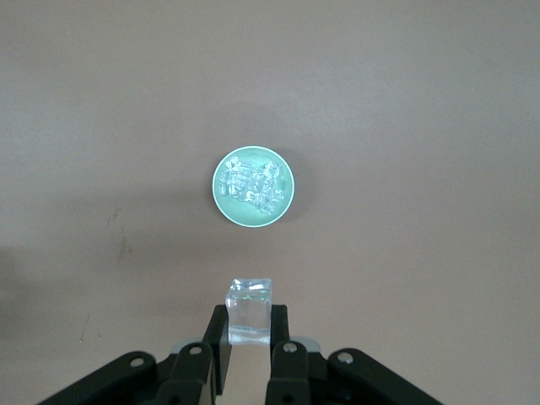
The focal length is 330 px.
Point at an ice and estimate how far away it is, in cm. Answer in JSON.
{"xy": [248, 299], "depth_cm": 15.7}
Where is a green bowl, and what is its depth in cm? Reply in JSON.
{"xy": [242, 213], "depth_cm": 56.8}
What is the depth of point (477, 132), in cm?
57.5
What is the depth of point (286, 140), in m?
0.573
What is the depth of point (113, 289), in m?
0.619
